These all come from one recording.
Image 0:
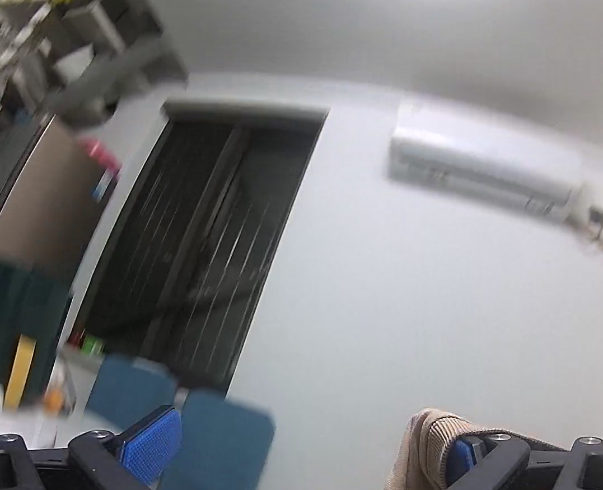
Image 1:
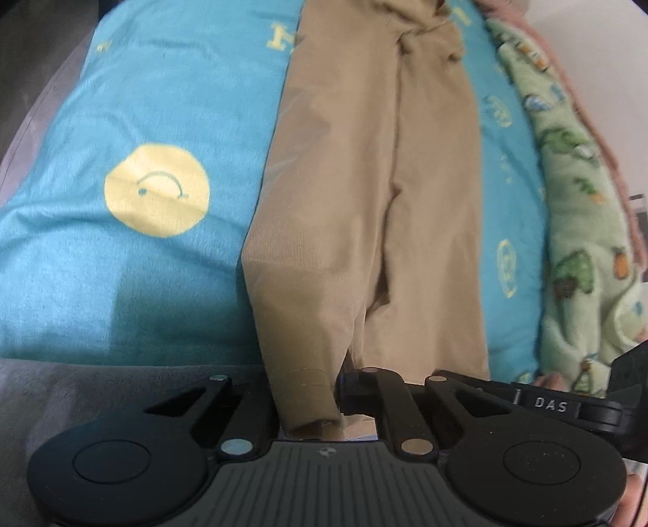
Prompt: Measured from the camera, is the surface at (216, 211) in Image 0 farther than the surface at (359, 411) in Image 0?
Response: yep

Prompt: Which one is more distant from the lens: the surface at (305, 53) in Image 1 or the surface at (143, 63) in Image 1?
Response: the surface at (305, 53) in Image 1

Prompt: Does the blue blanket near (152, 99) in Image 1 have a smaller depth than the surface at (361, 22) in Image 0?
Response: yep

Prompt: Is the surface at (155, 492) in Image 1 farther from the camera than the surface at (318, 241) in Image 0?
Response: nope

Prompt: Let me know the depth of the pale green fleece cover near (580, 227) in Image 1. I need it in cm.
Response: 39 centimetres

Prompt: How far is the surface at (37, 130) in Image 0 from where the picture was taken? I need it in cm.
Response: 151 centimetres

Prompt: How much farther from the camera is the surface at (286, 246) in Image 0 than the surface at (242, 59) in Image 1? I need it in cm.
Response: 148 centimetres

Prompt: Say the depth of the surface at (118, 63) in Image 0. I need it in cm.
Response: 186 centimetres

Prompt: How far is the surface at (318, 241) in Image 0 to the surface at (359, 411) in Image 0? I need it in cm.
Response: 68 centimetres

